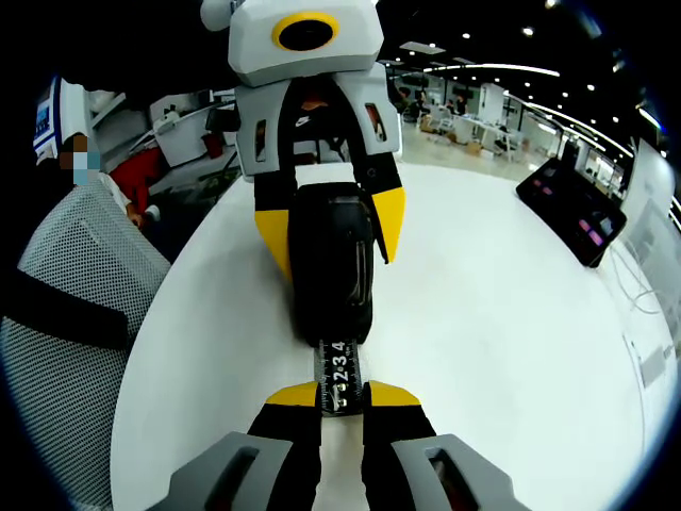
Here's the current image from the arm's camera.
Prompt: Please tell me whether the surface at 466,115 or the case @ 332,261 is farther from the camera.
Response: The surface at 466,115.

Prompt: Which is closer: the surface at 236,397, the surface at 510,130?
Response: The surface at 236,397.

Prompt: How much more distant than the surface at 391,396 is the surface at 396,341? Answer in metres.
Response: About 0.066m.

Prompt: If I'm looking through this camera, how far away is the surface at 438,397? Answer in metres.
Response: About 0.117m.

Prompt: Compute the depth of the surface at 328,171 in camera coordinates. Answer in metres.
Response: About 0.392m.

